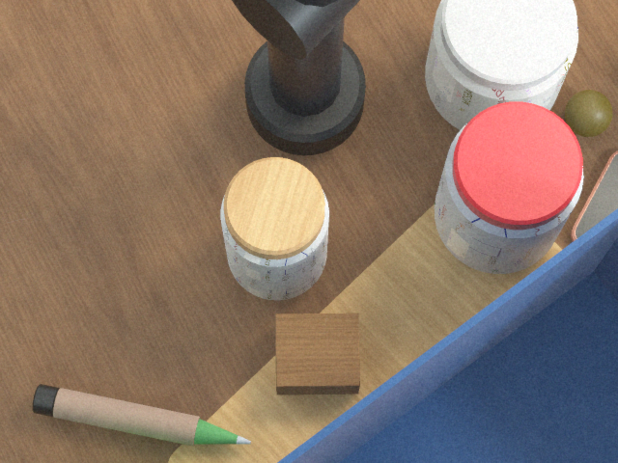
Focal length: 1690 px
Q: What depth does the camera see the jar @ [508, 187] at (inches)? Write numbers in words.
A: Thirty-eight inches.
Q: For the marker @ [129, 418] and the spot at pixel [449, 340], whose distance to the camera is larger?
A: The marker @ [129, 418].
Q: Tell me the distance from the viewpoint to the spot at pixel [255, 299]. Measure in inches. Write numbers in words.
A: Forty-two inches.
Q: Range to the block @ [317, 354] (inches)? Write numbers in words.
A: Forty inches.
